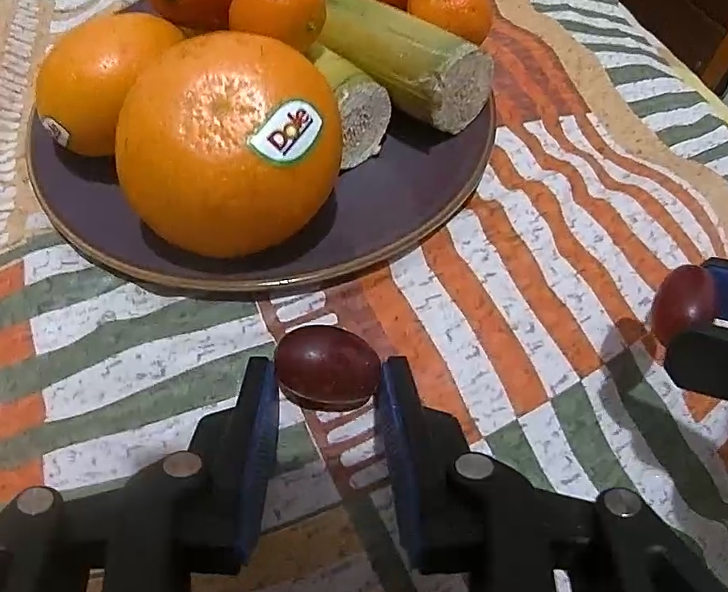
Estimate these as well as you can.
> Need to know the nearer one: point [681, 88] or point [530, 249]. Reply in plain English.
Point [530, 249] is closer.
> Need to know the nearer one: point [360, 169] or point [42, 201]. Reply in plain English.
Point [42, 201] is closer.
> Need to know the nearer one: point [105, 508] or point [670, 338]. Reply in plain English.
Point [105, 508] is closer.
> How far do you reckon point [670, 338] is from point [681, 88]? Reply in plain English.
Around 0.254 m, point to point.
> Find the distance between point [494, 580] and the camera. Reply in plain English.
Point [494, 580] sits about 0.058 m away.
